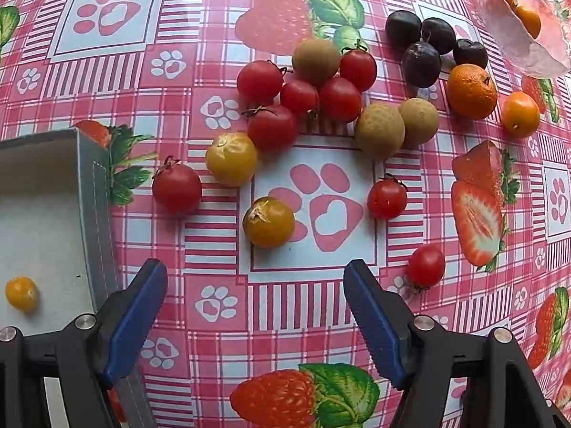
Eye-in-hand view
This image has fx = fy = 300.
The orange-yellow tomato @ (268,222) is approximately 0.9 inches in width.
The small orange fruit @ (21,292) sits 4.2 inches from the camera.
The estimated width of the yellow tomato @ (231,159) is 0.9 inches.
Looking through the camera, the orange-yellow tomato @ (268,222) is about 4.8 inches away.
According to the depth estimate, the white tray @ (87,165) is 4.3 inches from the camera.
